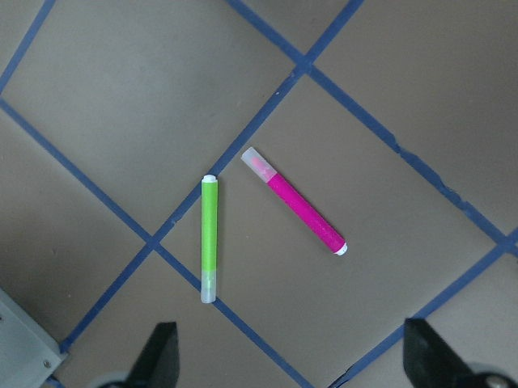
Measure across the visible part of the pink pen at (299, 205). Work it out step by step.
True size: about 13.3 cm
Endpoints: (245, 151), (344, 251)
Size in the image = sqrt((344 - 245)^2 + (251 - 151)^2) = 141 px
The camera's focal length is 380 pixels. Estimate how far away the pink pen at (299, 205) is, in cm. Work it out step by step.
Depth = focal length * true size / size in the image = 380 * 13.3 / 141 = 35.8 cm
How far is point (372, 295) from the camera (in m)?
0.37
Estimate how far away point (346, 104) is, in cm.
33.9
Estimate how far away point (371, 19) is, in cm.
32.2
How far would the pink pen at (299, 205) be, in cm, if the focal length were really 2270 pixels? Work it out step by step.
Depth = focal length * true size / size in the image = 2270 * 13.3 / 141 = 214.1 cm
